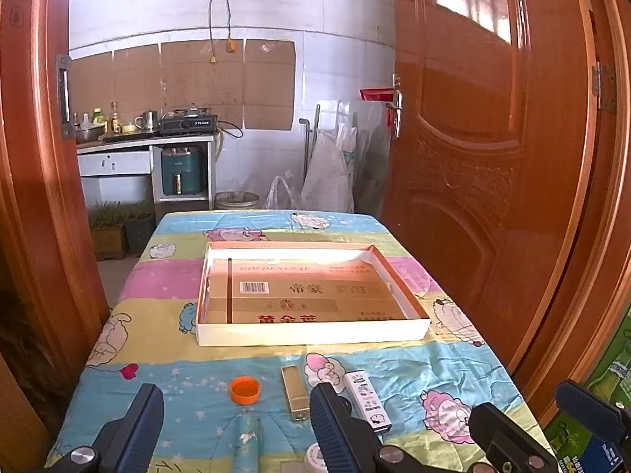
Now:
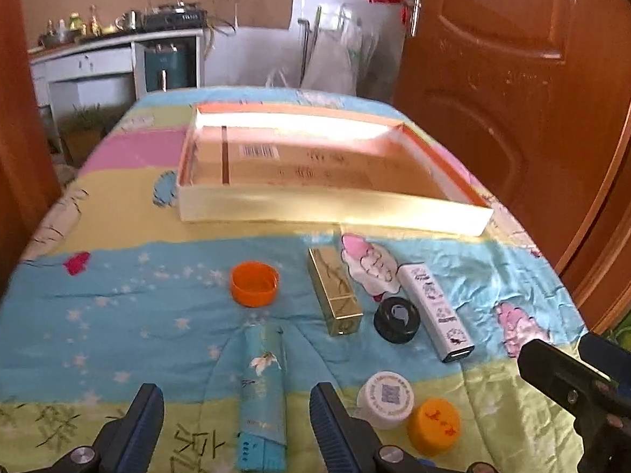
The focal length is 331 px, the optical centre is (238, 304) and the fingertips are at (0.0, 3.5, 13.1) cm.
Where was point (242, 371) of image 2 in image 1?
[235, 441]
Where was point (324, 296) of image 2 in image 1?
[288, 398]
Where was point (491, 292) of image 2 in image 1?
[419, 384]
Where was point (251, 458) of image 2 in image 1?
out of view
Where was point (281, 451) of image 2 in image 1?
out of view
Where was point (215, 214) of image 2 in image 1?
[222, 342]
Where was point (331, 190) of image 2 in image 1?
[302, 323]
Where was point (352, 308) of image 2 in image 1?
[304, 405]
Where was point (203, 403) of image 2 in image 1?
[212, 459]
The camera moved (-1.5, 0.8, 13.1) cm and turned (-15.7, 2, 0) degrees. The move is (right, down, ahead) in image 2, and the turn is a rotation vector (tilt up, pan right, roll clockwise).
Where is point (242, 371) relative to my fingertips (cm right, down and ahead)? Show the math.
In image 1: (235, 441)
Lens distortion: too large to triangulate
Depth ~ 17.3 cm
Right of the camera = (x - centre x) * depth / focal length = (242 - 238) * 17.3 / 331 = 0.2 cm
Down from the camera = (y - centre y) * depth / focal length = (371 - 304) * 17.3 / 331 = 3.5 cm
From the fingertips = (right, down, depth) - fingertips = (0.2, 3.5, 17.3) - (0.0, 3.5, 13.1) = (0.2, 0.0, 4.2) cm
Between the fingers? no
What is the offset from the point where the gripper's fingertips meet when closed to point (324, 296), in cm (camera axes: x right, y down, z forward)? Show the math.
In image 1: (288, 398)
Lens distortion: small
With the camera's turn undone = (288, 398) rotated by (15.7, -2, 0) degrees = (275, 305)
Shift in x = 275 - 324 = -49 px
Pixels from centre = 275 - 238 = 37 px
Depth = (focal length * move right - pixels from centre * move ahead) / shift = (331 * (-1.5) - 37 * 13.1) / (-49) = (-496.5 - 484.7) / (-49) = -981.2 / (-49) = 20.0 cm
Right of the camera ~ 5.4 cm
Down from the camera ~ -0.5 cm
From the fingertips = (right, down, depth) - fingertips = (5.4, -0.5, 20.0) - (0.0, 3.5, 13.1) = (5.4, -4.0, 6.9) cm
Between the fingers? no
